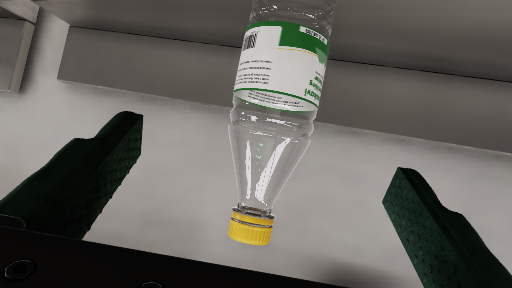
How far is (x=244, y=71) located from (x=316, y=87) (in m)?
0.05

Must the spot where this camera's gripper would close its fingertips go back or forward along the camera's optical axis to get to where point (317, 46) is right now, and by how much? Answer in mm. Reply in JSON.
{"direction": "forward", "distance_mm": 87}

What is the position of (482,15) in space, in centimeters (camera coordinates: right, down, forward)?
(19.2, -10.9, 29.3)

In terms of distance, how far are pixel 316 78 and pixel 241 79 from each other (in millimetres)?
53

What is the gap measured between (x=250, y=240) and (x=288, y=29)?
0.15m

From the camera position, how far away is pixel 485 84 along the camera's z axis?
0.43 metres

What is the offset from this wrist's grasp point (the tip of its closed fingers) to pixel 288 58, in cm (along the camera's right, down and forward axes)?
(1.6, -6.4, 7.9)

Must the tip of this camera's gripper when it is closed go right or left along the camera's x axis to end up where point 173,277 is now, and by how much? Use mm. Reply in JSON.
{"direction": "left", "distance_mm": 20}

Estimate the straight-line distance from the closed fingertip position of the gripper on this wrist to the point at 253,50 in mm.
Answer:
114

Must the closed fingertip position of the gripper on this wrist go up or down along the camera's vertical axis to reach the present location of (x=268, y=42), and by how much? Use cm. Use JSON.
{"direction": "up", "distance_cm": 7.6}

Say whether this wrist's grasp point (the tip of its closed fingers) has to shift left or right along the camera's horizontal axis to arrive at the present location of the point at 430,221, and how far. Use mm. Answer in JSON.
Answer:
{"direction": "right", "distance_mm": 55}

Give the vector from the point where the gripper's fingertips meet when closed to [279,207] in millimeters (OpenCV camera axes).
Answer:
(27, 82, 331)

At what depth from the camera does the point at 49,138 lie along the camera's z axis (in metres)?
0.56

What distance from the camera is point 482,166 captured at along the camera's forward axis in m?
0.44

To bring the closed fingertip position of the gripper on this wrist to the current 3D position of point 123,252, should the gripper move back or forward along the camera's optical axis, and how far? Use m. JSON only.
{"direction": "back", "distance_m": 0.090}

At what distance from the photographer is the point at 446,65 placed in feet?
1.36

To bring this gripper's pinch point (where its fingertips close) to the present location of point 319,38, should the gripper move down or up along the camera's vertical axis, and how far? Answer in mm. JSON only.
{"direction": "up", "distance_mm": 80}

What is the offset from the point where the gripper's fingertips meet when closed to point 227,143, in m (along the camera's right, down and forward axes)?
(-0.047, -0.008, 0.354)

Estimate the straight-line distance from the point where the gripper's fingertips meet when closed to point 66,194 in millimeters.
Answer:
83

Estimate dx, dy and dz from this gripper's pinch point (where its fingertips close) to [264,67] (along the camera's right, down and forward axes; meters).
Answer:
(0.000, -0.059, 0.081)
